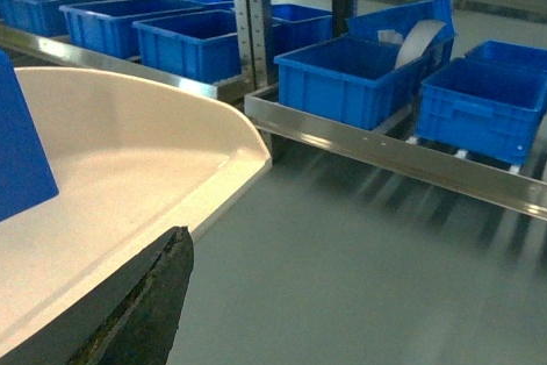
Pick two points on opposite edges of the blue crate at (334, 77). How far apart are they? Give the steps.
Actual size ≈ 44.7 cm
Endpoints: (279, 67), (413, 93)
Size in the image = √((413 - 279)² + (93 - 67)²) = 136 px
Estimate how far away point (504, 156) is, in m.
1.243
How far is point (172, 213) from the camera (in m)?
0.232
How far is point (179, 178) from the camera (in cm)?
27.0
